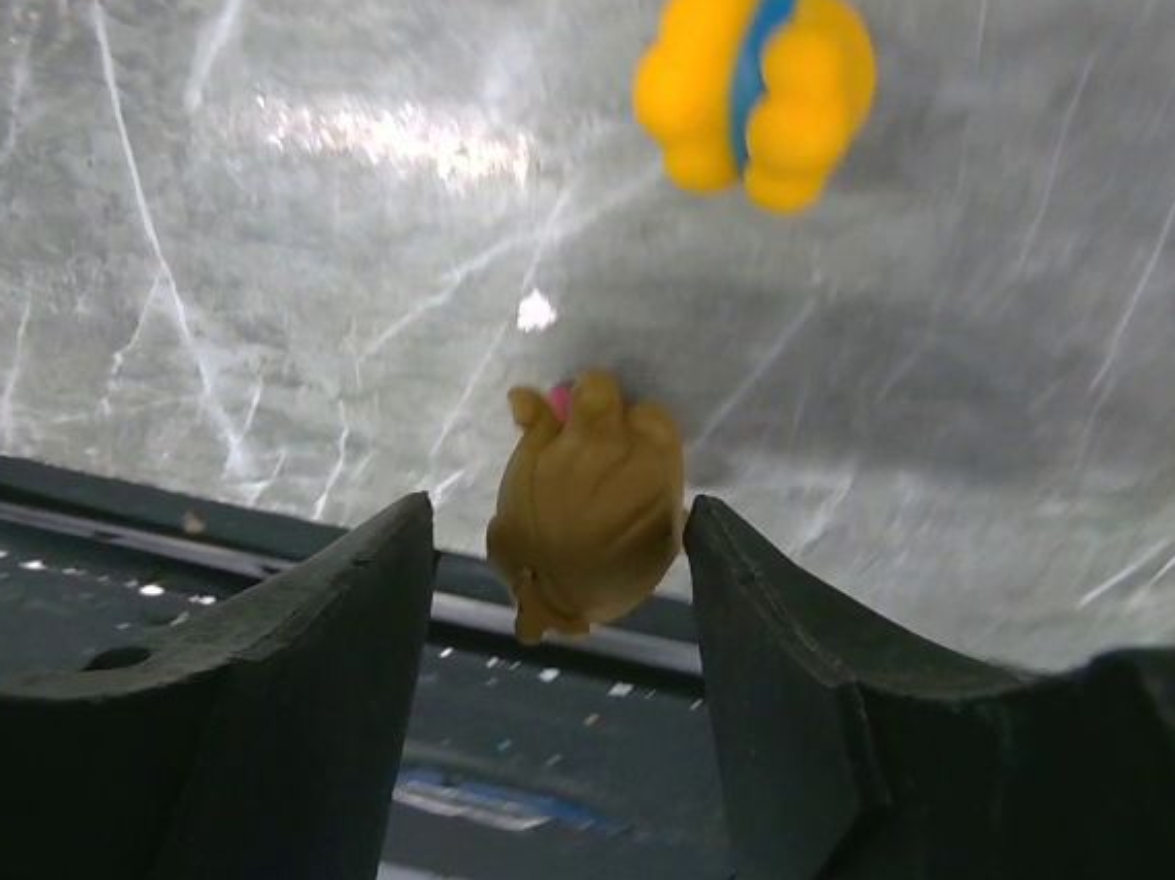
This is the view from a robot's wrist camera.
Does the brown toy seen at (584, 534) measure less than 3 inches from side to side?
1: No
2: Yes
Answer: 2: Yes
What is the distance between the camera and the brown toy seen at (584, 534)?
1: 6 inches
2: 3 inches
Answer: 1: 6 inches
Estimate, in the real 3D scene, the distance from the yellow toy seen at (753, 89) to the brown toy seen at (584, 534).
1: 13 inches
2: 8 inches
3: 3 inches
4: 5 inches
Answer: 3: 3 inches
